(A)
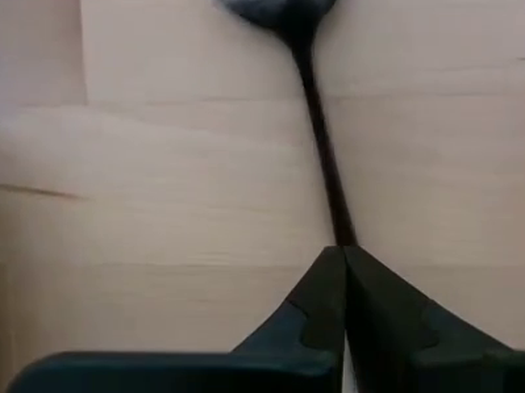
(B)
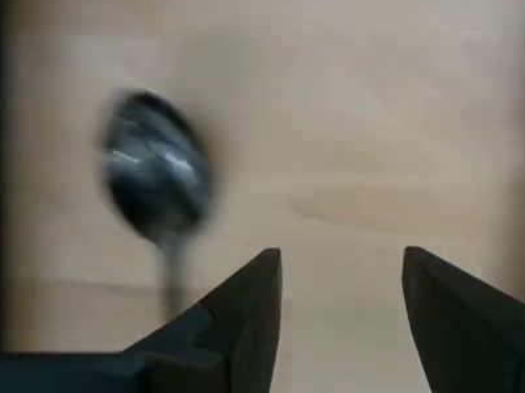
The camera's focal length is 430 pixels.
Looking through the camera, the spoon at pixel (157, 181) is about 15.0 cm away.
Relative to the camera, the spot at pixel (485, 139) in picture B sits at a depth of 14.7 cm.
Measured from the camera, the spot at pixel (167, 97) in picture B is 17.0 cm away.
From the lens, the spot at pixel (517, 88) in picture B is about 14.3 cm away.
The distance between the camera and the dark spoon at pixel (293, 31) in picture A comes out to 11.4 cm.
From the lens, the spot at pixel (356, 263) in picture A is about 9.1 cm away.
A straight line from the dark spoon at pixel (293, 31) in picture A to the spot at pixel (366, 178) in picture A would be 4.5 cm long.
